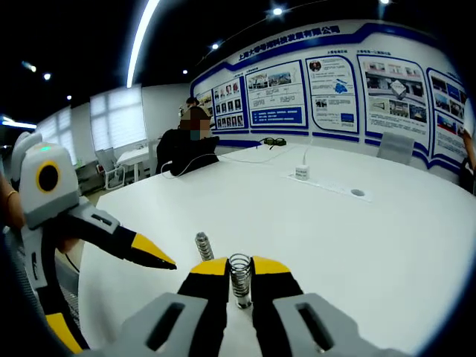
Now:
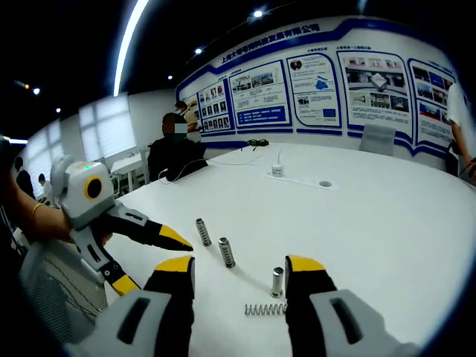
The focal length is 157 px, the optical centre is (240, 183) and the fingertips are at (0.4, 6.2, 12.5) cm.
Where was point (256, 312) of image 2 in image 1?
out of view
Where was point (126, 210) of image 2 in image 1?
[93, 211]
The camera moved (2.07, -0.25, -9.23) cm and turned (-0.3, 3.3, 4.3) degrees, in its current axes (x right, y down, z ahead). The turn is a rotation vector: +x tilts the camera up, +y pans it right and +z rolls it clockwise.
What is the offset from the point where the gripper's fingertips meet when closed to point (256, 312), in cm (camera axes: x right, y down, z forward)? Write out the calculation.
In image 1: out of view, so can't triangulate
Estimated depth ≈ 14.5 cm
Right of the camera ≈ 2.0 cm
Down from the camera ≈ 16.0 cm
From the fingertips = (right, down, depth) - fingertips = (2.0, 16.0, 14.5) - (0.4, 6.2, 12.5) = (1.6, 9.8, 2.0) cm
Would closing now pinch that exact spot? no
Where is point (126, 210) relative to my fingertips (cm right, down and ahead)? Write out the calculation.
In image 1: (93, 211)
Lens distortion: too large to triangulate
Estimated depth ≈ 17.0 cm
Right of the camera ≈ -15.5 cm
Down from the camera ≈ 3.7 cm
From the fingertips = (right, down, depth) - fingertips = (-15.5, 3.7, 17.0) - (0.4, 6.2, 12.5) = (-15.9, -2.5, 4.5) cm
Would closing now pinch that exact spot? no
